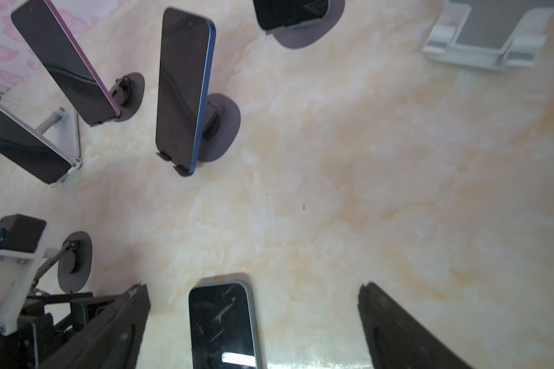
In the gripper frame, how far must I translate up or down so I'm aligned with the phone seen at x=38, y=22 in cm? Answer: Up by 11.1 cm.
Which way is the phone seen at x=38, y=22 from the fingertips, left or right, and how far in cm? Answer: Left by 25.3 cm.
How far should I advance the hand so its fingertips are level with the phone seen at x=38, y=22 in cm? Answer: 26.0 cm.
